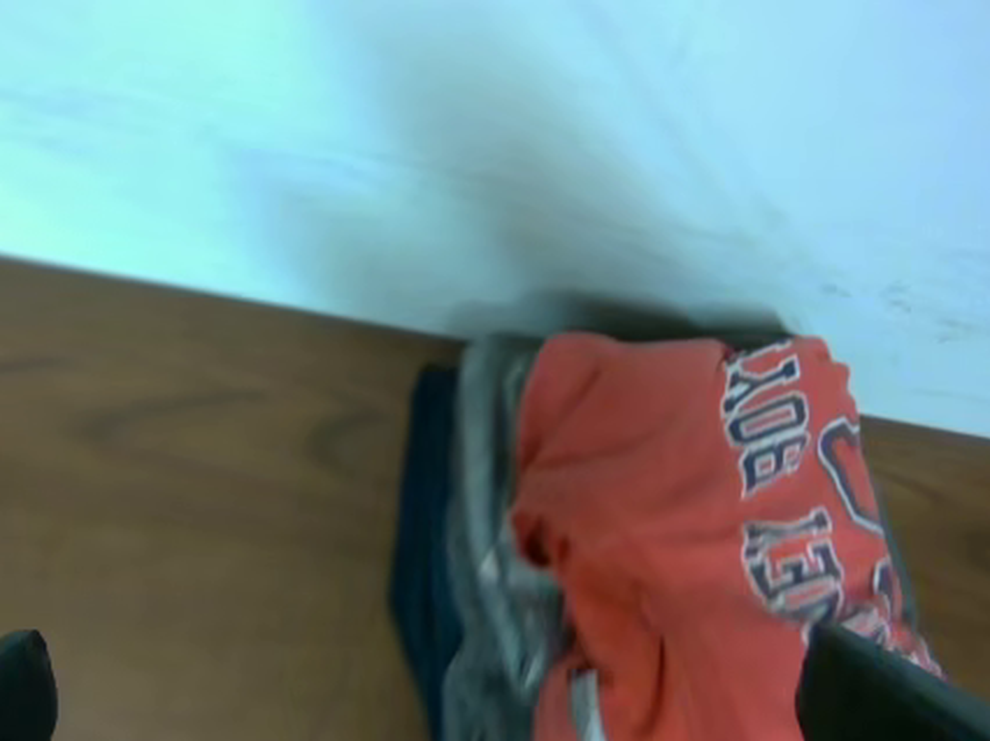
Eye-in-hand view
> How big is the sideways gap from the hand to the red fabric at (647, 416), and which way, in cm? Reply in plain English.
11 centimetres to the right, approximately.
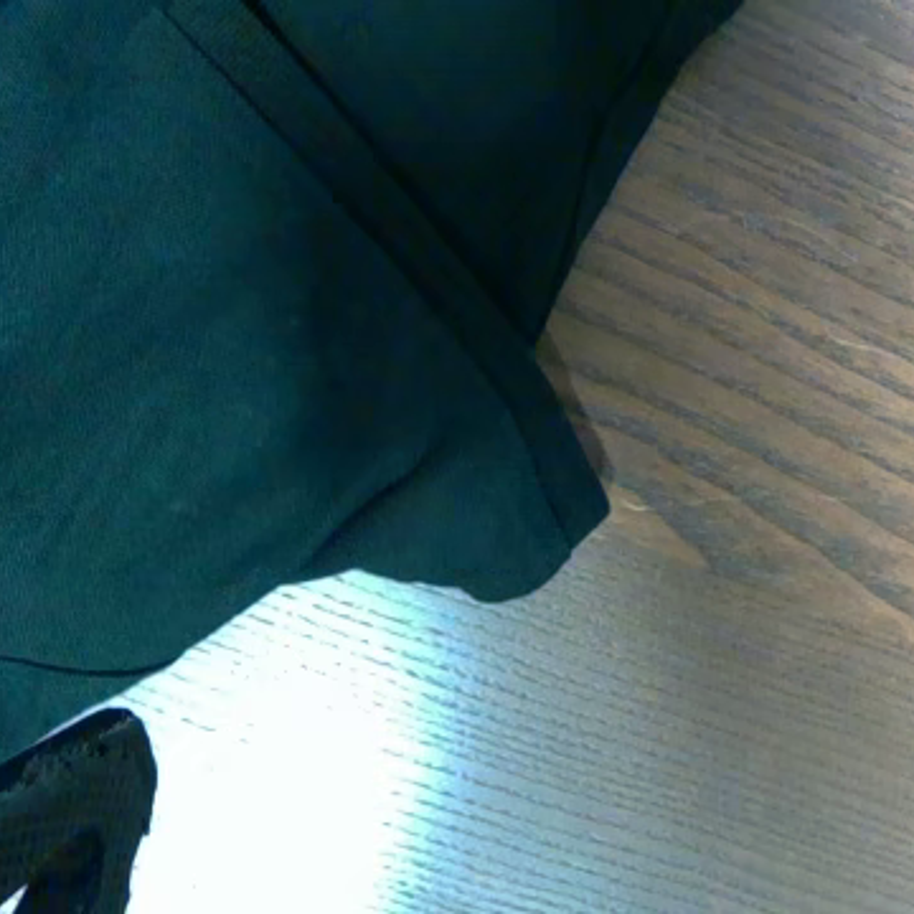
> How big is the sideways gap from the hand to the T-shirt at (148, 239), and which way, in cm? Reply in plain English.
9 centimetres to the left, approximately.
